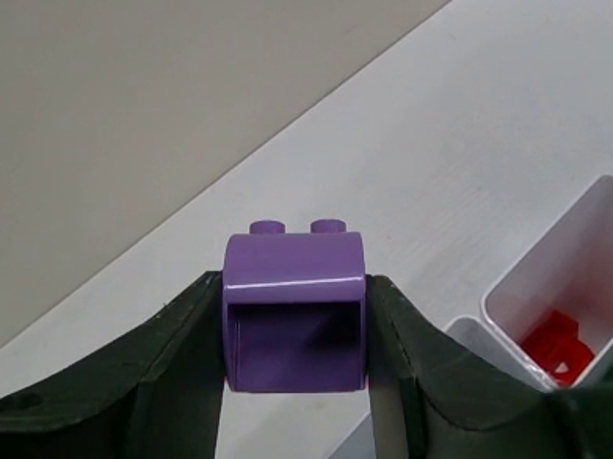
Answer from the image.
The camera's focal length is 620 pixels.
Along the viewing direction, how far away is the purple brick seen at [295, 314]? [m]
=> Approx. 0.141 m.
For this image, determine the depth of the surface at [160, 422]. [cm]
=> Approx. 8.6 cm.
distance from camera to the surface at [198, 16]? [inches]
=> Approx. 15.6 in.
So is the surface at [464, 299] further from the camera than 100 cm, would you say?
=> No.
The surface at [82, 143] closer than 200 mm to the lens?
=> No.
